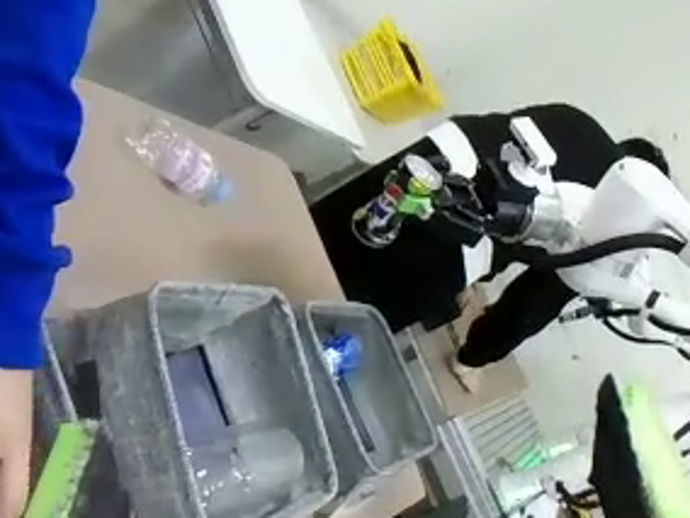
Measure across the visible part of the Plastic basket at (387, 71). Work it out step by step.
Physical span ≈ 28.0 cm
Edge pixels: (360, 39), (415, 116)
Span in pixels = √((415 − 360)² + (116 − 39)²) = 95 px
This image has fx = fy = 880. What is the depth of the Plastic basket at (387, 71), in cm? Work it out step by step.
Depth = focal length × physical span ÷ span in pixels = 880 × 28.0 ÷ 95 = 259.4 cm
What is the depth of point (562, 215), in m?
1.074
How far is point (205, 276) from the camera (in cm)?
102.3
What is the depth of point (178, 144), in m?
1.022
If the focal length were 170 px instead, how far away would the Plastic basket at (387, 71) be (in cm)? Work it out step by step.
Depth = focal length × physical span ÷ span in pixels = 170 × 28.0 ÷ 95 = 50.1 cm
